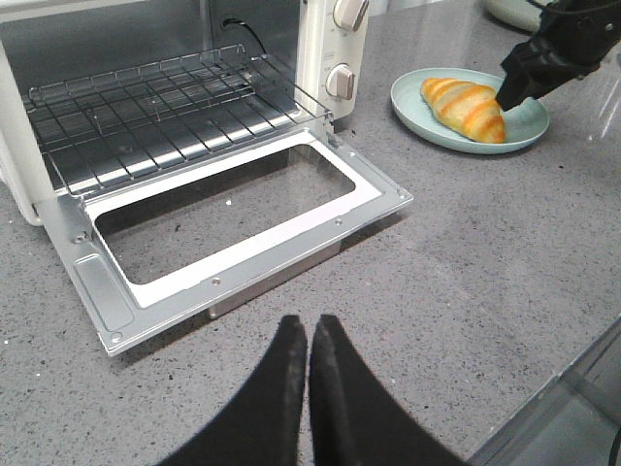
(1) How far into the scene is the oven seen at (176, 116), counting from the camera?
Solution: 505 millimetres
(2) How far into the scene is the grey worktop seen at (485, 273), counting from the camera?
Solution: 429 millimetres
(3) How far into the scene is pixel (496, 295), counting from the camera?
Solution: 410 millimetres
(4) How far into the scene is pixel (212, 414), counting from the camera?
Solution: 317 millimetres
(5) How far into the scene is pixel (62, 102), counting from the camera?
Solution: 500 millimetres
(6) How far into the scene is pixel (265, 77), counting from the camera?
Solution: 558 millimetres
